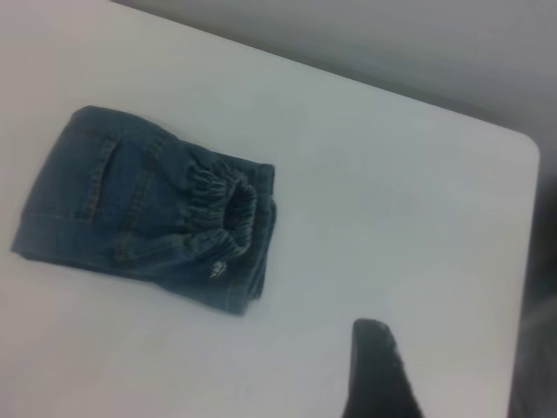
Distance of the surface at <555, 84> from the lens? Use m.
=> 0.733
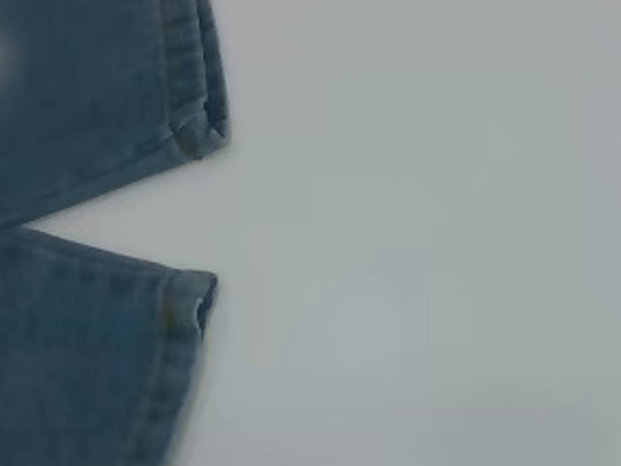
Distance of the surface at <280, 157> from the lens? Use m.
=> 0.557
